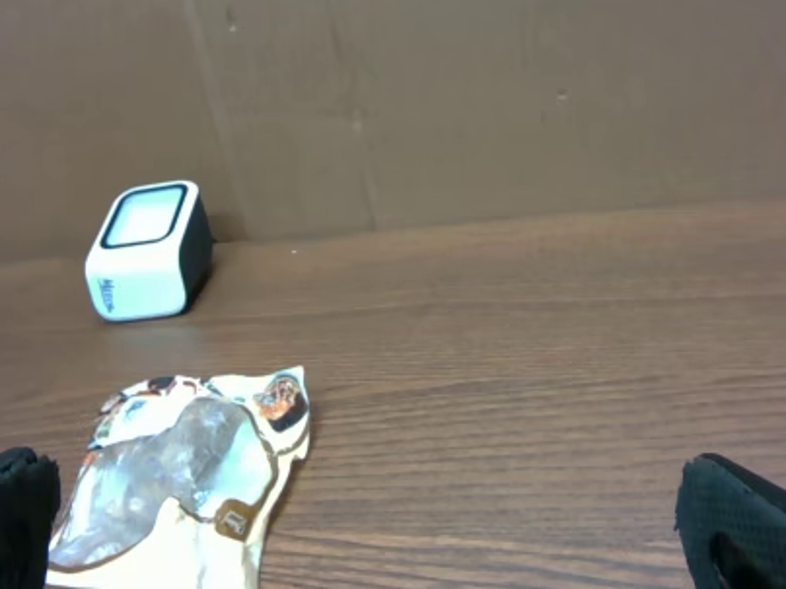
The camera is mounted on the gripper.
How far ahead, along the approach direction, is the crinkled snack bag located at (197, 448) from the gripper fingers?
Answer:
20.1cm
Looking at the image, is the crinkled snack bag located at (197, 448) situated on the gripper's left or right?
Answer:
left
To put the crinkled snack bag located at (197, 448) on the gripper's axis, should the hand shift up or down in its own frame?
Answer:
down
